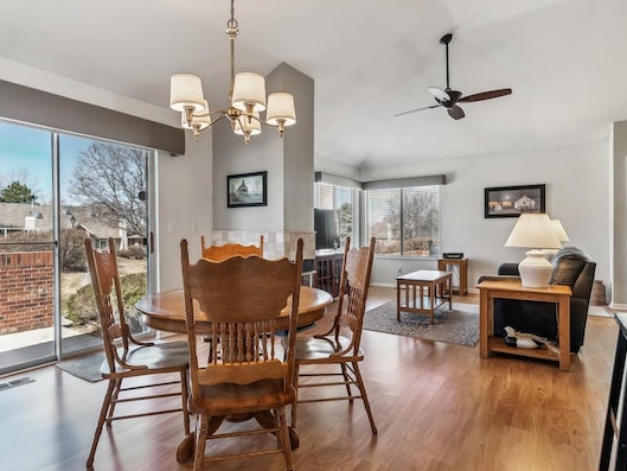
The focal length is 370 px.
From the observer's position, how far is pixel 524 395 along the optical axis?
2459 millimetres

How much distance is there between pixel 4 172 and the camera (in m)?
2.75

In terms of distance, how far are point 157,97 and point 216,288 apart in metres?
3.06

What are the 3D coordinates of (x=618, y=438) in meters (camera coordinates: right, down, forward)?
(1.14, 0.76, 1.41)

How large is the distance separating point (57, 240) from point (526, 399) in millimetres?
3747

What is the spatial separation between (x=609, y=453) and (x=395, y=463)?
92cm

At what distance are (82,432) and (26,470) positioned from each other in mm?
328

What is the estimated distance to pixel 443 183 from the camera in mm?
6721

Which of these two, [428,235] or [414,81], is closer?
[414,81]

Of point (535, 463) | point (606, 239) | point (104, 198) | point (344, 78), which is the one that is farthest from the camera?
point (606, 239)

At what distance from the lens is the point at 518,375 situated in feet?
9.23

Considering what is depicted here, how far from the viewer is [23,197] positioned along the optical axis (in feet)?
9.39

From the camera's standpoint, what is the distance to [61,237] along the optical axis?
306 centimetres

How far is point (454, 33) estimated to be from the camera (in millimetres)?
3647

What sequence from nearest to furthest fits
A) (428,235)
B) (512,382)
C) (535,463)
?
1. (535,463)
2. (512,382)
3. (428,235)

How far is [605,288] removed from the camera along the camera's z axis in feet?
17.6

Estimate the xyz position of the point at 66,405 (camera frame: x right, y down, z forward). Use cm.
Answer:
(-157, 108, 225)

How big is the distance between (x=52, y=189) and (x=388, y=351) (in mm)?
3240

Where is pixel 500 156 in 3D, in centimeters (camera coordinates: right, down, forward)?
(314, -133, 633)

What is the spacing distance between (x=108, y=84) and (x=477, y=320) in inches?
181

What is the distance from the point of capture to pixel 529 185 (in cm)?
609

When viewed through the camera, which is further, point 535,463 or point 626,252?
point 626,252

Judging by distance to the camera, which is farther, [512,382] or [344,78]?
[344,78]
